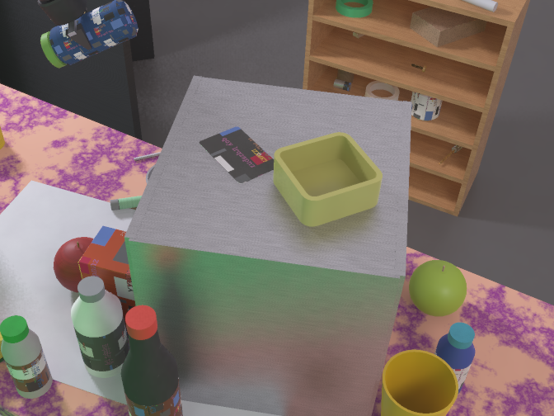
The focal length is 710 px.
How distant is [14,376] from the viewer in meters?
0.86

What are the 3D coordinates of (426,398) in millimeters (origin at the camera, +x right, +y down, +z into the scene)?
(182, 232, 868)

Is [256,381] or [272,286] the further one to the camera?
[256,381]

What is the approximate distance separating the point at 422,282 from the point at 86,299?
0.44 m

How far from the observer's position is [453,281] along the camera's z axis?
966 millimetres

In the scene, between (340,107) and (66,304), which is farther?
(66,304)

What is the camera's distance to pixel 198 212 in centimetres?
73.6

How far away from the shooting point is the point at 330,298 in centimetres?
71.7

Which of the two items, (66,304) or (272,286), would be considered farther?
(66,304)

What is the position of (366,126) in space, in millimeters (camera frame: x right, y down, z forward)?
(107, -97, 849)

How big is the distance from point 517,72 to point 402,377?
7.249 feet

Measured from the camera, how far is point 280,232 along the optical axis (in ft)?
2.36

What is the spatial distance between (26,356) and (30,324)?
0.14m

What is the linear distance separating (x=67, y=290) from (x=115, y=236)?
0.544 ft

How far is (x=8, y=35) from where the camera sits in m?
2.23

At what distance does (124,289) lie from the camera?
887mm

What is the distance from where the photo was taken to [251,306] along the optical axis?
0.75 metres
